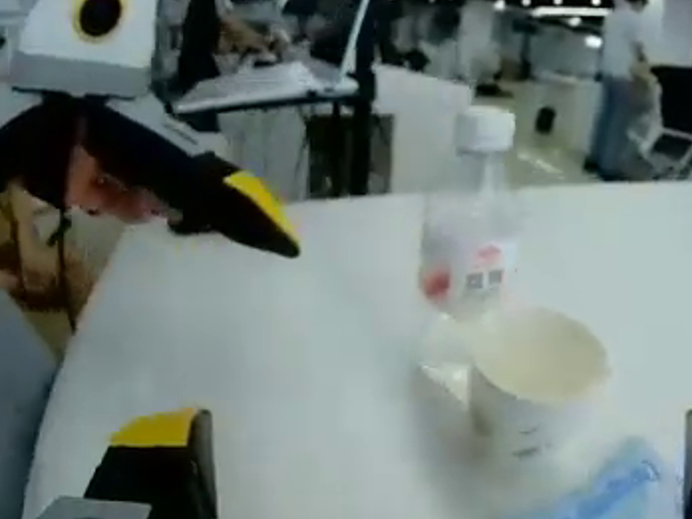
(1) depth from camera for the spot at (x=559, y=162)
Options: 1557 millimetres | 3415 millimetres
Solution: 3415 millimetres
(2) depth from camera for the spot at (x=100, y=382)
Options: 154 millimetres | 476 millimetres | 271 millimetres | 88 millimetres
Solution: 271 millimetres
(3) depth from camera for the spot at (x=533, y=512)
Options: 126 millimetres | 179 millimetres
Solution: 179 millimetres
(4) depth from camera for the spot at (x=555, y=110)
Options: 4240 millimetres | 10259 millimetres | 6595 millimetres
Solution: 4240 millimetres
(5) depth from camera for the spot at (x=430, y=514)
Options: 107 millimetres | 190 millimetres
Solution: 190 millimetres
